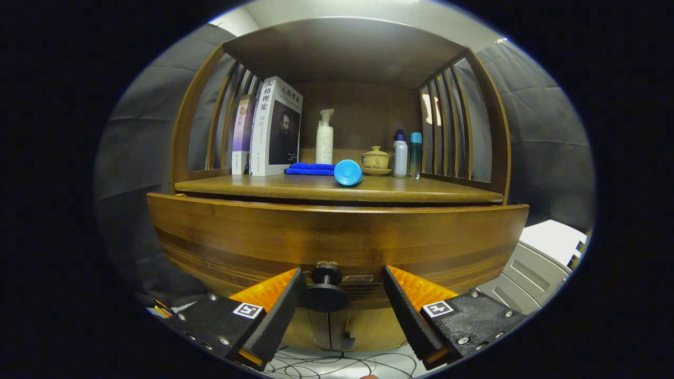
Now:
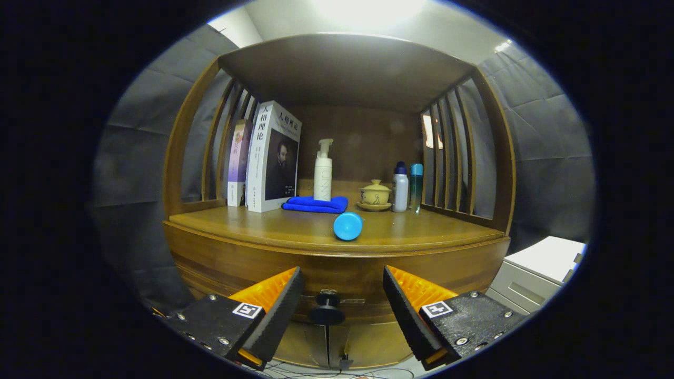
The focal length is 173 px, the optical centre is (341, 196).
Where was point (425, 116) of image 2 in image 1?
[424, 92]
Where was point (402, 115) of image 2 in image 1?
[401, 89]
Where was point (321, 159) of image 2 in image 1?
[323, 127]
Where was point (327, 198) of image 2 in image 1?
[329, 162]
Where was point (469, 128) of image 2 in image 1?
[464, 100]
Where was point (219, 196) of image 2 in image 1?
[223, 166]
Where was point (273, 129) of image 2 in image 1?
[276, 100]
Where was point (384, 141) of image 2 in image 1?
[384, 114]
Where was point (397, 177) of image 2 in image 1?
[396, 143]
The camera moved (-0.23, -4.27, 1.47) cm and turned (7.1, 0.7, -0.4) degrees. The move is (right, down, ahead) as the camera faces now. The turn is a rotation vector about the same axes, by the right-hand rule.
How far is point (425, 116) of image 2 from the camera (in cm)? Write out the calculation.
In image 1: (424, 92)
Lens distortion: too large to triangulate
Depth ≈ 46.0 cm
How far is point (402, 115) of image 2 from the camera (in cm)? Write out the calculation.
In image 1: (401, 89)
Lens distortion: too large to triangulate
Depth ≈ 51.8 cm
